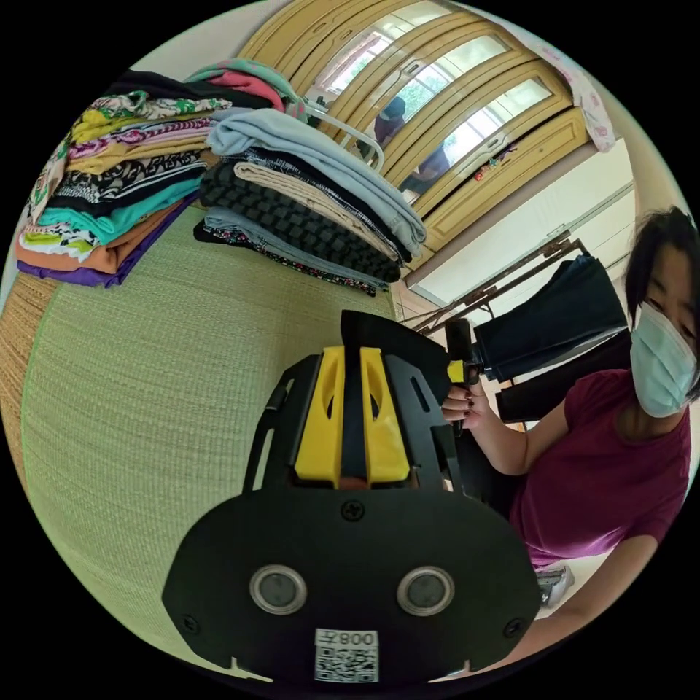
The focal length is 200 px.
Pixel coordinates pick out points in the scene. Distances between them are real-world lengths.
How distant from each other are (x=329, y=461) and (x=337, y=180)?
1.325 feet

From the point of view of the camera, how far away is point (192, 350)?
0.28m

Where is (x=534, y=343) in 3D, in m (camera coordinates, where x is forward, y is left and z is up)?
(0.835, -0.973, 0.077)

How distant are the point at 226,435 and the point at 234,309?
0.746 ft

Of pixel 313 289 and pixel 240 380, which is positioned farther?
pixel 313 289

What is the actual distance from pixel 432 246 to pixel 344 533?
2.17 metres

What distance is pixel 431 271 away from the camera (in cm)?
193.1

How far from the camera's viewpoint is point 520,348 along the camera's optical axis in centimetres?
90.0

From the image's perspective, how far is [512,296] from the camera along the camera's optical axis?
1.84 meters

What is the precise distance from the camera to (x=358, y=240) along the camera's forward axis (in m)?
0.39

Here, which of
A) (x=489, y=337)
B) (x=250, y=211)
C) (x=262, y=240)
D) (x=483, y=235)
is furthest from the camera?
(x=483, y=235)

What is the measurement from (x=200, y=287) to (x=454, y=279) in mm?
2294

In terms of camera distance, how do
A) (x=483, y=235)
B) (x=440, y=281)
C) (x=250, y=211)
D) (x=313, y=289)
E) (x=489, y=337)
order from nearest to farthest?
(x=250, y=211) → (x=313, y=289) → (x=489, y=337) → (x=483, y=235) → (x=440, y=281)

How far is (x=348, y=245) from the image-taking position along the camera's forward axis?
15.70 inches

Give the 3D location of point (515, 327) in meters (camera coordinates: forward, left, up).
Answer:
(0.917, -0.906, 0.169)

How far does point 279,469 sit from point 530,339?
1267mm

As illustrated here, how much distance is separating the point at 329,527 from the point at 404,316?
198.1 centimetres

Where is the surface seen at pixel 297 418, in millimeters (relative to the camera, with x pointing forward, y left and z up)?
(79, 23, -25)

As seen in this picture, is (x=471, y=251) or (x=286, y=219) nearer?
(x=286, y=219)

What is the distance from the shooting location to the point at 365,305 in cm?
53.6

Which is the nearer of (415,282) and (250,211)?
(250,211)

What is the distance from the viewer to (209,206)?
28.0 cm

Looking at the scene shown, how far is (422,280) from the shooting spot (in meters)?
2.05
